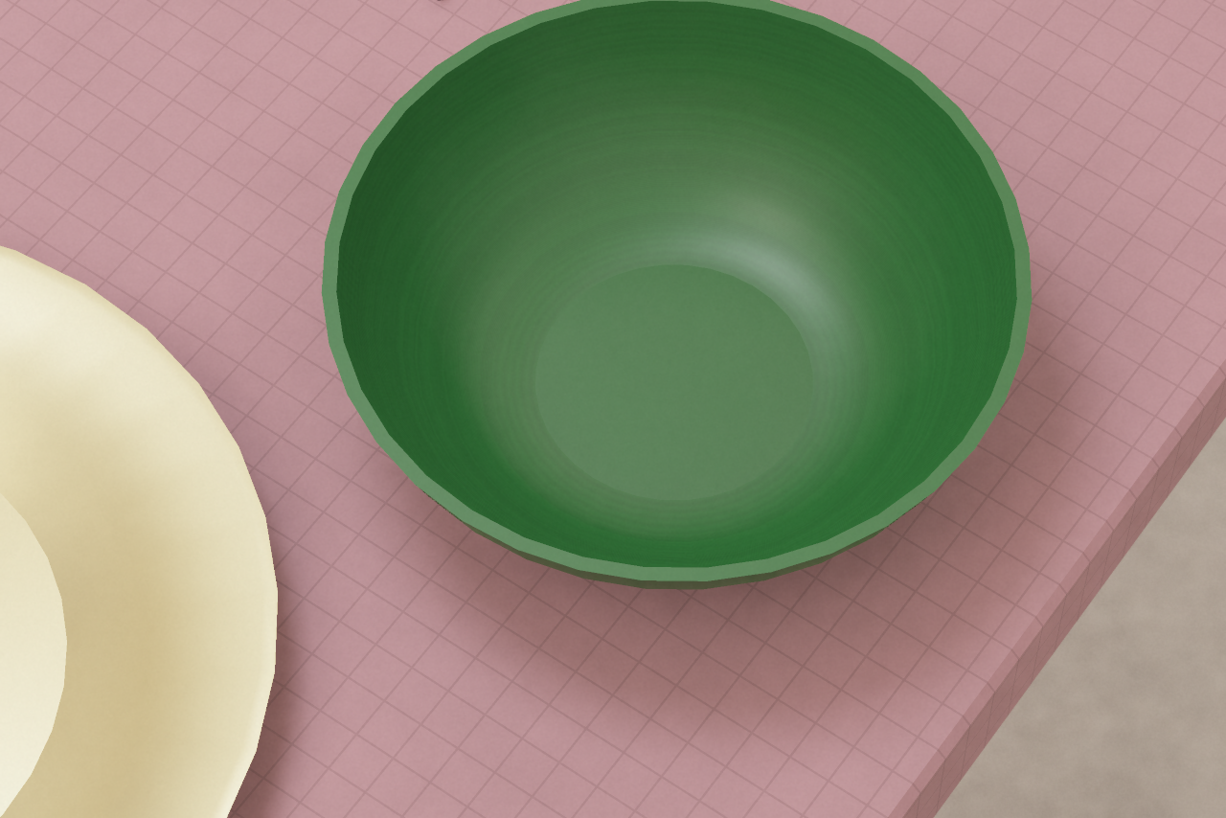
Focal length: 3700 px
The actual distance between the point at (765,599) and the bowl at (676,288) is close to 76 mm.
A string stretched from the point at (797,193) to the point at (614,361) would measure 55 mm.
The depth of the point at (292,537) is 772 mm.
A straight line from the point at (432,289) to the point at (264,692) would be 100 mm long.
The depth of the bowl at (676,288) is 799 mm.
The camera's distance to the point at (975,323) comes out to 763 mm.
